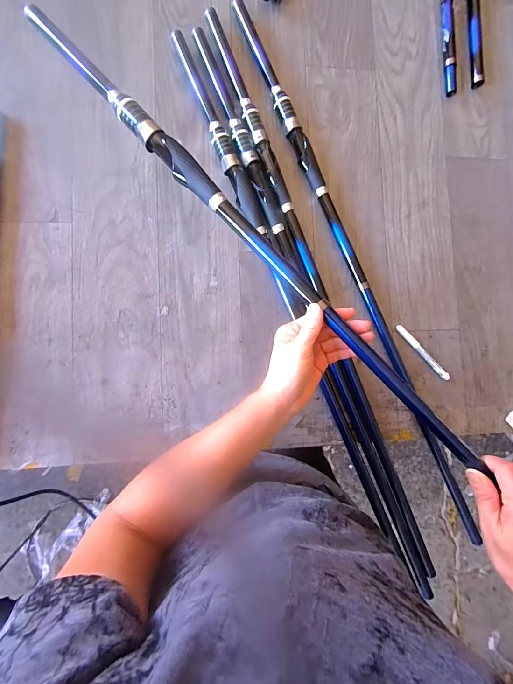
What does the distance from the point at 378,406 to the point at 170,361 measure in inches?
13.47

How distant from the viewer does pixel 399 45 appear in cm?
53.0

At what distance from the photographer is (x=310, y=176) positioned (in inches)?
19.05

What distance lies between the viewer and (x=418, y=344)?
0.511 metres

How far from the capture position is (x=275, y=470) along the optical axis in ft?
1.292

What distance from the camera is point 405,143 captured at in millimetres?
527

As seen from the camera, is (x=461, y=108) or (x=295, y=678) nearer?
(x=295, y=678)

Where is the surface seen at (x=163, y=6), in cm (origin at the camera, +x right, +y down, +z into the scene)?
(-15.4, -55.1, 47.9)

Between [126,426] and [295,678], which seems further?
[126,426]

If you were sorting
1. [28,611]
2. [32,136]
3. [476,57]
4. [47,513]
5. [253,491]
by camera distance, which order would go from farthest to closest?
[47,513]
[476,57]
[32,136]
[253,491]
[28,611]

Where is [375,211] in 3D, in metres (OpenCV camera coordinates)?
(0.202, -0.225, 0.518)

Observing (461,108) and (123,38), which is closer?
(123,38)

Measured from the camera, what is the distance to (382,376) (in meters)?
0.345

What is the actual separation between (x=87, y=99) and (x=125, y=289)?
30.8 centimetres

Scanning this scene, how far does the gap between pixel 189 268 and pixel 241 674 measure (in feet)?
1.433

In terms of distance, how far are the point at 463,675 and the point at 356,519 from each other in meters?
0.149

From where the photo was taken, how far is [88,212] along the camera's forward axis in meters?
0.459

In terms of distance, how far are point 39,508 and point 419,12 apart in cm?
175.8

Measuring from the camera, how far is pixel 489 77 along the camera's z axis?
54.8cm

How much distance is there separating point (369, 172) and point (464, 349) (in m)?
0.346

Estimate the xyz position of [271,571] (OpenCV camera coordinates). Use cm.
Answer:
(1.0, 15.2, 21.0)

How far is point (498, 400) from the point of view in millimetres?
537

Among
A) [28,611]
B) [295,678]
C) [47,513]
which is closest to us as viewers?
[295,678]
